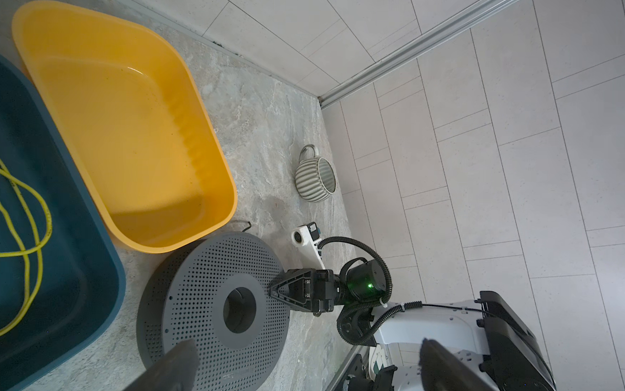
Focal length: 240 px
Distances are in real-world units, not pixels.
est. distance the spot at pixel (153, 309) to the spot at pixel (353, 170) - 710 mm
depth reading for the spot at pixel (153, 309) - 253 mm
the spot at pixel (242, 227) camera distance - 429 mm
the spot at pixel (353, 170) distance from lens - 856 mm
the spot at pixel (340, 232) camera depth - 735 mm
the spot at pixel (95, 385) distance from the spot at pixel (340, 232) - 600 mm
